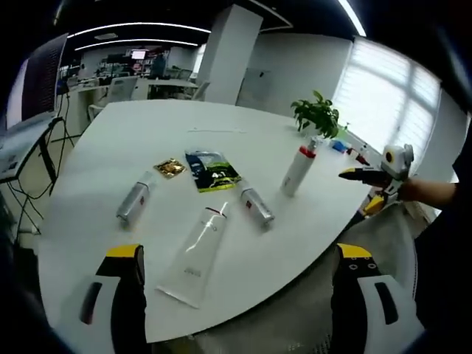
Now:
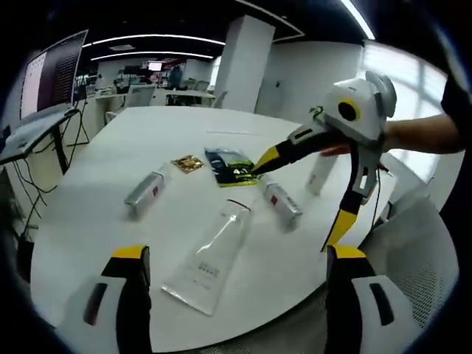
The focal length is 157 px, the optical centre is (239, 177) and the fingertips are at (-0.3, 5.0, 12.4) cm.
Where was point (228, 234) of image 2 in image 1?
[207, 240]
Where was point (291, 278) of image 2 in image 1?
[264, 275]
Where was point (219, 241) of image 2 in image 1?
[199, 246]
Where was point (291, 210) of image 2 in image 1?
[264, 216]
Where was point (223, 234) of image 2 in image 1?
[203, 240]
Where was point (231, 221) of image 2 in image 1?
[208, 227]
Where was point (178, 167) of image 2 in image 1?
[160, 172]
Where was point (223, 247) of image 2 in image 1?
[202, 251]
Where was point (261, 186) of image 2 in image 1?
[237, 190]
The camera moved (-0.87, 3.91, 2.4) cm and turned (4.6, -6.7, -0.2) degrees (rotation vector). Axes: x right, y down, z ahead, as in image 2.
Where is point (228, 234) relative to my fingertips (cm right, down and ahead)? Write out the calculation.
In image 1: (207, 240)
Lens distortion: too large to triangulate
Estimated depth: about 18.8 cm
Right of the camera: about -1.3 cm
Down from the camera: about 7.2 cm
Offset = (right, down, depth) - fingertips = (-1.3, 7.2, 18.8) - (-0.3, 5.0, 12.4) = (-1.0, 2.2, 6.4) cm
Is that point where the fingertips would close? no
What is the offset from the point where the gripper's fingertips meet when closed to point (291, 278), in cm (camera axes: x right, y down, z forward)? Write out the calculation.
In image 1: (264, 275)
Lens distortion: noticeable, but triangulation still works here
Without the rotation = (264, 275) rotated by (-4.6, 6.7, 0.2) degrees = (285, 297)
Shift in y = 297 - 278 = 19 px
Pixels from centre = 297 - 177 = 120 px
Depth = (focal length * move down - pixels from centre * move ahead) / shift = (157 * 3.91 - 120 * 2.4) / 19 = (613.87 - 288) / 19 = 325.87 / 19 = 17.2 cm
Right of the camera: about 7.1 cm
Down from the camera: about 13.7 cm
Offset = (right, down, depth) - fingertips = (7.1, 13.7, 17.2) - (-0.3, 5.0, 12.4) = (7.4, 8.7, 4.8) cm
Is that point where the fingertips would close? no
